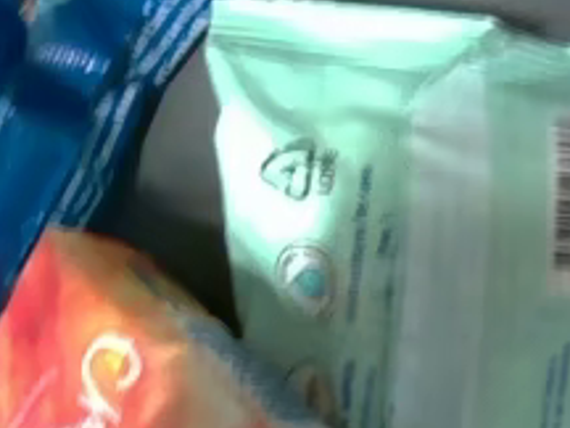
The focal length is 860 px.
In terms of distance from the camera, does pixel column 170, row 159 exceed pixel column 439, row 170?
Yes
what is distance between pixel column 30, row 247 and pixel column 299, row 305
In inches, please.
1.8 inches
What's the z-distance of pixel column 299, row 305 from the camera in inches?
5.1 inches
